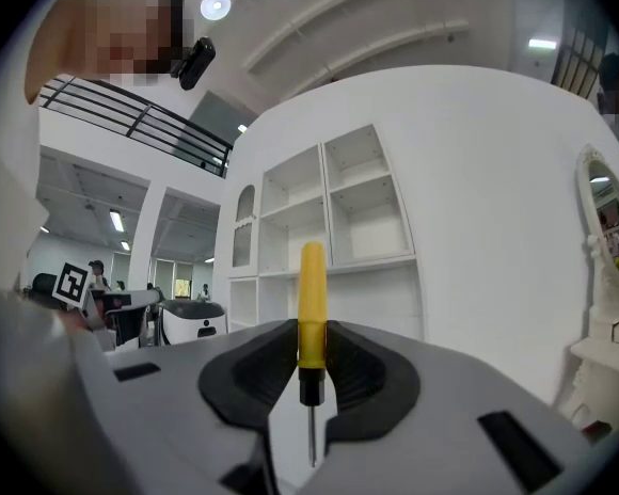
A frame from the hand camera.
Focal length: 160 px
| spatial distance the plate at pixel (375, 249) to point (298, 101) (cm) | No plate in this image. |
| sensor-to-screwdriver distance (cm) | 11.2 |
